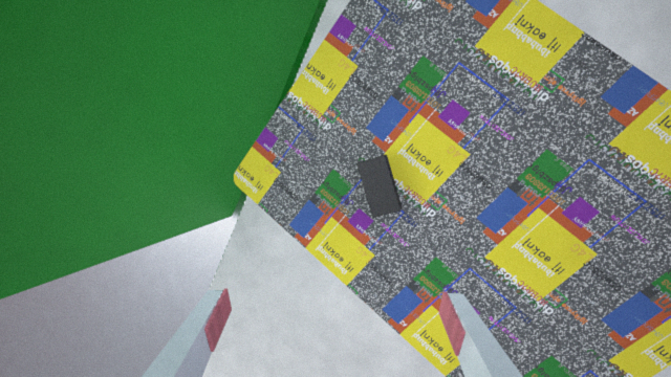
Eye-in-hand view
Question: I want to know how far the box located at [380, 185] is from the camera. No need to be exact. Use a full sentence.
Answer: The box located at [380, 185] sits 35 cm from the camera.

Question: I want to know how far point [272, 92] is from the camera. No need to be exact. Use a full sentence.
Answer: Point [272, 92] sits 98 cm from the camera.

Question: I want to know how far point [141, 264] is from the camera. No need to be exact. Use a full sentence.
Answer: Point [141, 264] sits 134 cm from the camera.

Question: I want to know how far point [244, 309] is from the camera. No need to be exact. Use a full sentence.
Answer: Point [244, 309] sits 48 cm from the camera.

Question: I want to know how far point [92, 135] is from the camera. No need to be exact. Use a full sentence.
Answer: Point [92, 135] sits 51 cm from the camera.

Question: I want to know how far point [434, 189] is from the camera. No need to be exact. Use a full sentence.
Answer: Point [434, 189] sits 37 cm from the camera.

